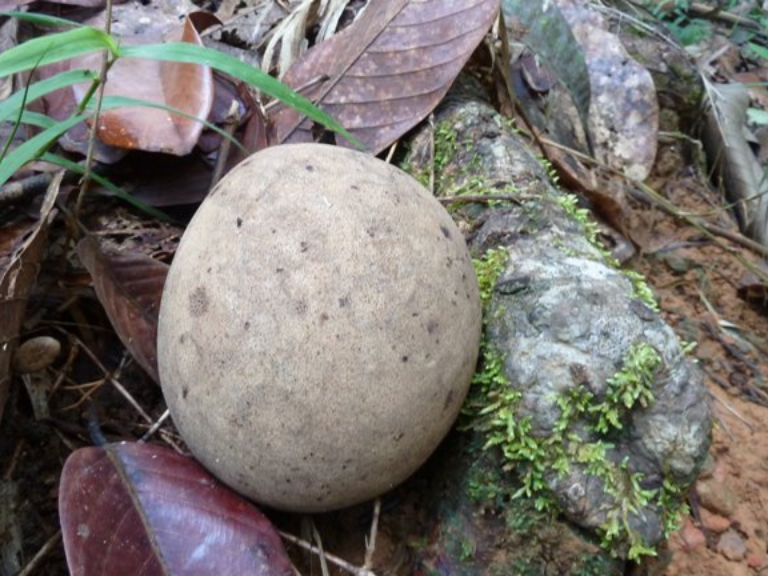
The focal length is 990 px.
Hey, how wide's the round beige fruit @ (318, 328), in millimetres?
96 mm
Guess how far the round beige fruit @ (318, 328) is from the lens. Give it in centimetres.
25.4 cm
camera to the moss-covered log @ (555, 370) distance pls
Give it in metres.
0.271 m
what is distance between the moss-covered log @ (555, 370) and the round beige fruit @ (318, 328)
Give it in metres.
0.068 m
